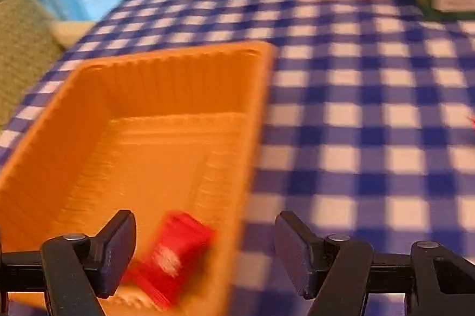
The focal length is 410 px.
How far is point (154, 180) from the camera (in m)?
0.360
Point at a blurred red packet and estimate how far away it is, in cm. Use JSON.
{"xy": [174, 260], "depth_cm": 26.1}
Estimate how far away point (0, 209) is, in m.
0.289
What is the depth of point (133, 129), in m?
0.424
